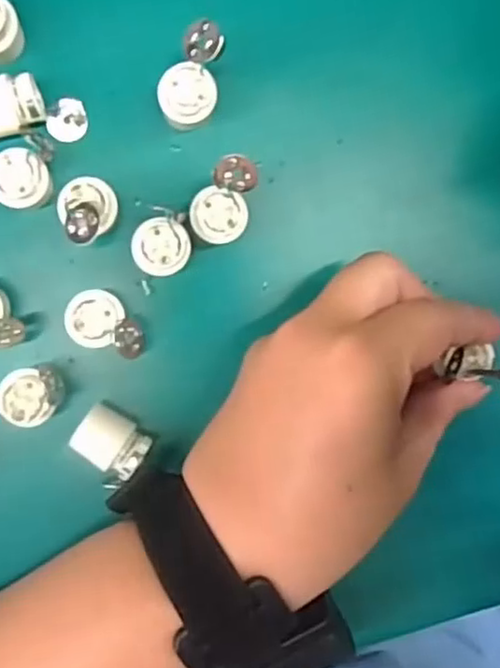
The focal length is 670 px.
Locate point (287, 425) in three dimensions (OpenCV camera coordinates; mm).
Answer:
(12, 29, 213)

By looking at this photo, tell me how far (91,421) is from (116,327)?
1.44 inches

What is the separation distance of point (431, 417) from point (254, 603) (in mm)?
90

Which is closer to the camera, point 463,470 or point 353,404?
point 353,404

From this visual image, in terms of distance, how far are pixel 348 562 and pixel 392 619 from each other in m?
0.077

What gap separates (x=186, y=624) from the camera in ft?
0.663

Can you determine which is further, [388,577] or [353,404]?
[388,577]

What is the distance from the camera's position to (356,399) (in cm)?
20.7

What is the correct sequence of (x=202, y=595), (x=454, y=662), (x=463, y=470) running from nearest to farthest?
1. (x=202, y=595)
2. (x=463, y=470)
3. (x=454, y=662)

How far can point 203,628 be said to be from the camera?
0.665 feet

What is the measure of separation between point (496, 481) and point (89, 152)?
0.665 feet

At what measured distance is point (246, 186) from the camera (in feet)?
0.784

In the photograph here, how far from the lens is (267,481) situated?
21.0 centimetres

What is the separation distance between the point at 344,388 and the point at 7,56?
180mm

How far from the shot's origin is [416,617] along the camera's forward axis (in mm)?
275

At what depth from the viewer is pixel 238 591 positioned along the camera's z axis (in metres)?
0.204

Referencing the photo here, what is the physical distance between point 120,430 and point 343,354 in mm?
96

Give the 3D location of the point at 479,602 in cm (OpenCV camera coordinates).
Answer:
(8.9, 10.5, 27.0)

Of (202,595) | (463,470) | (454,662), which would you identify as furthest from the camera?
(454,662)

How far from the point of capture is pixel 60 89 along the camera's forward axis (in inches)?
10.26

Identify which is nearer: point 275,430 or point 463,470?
point 275,430

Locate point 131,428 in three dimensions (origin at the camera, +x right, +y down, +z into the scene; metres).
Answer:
(-0.046, 0.036, 0.256)

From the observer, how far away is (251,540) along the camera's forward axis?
0.674 ft
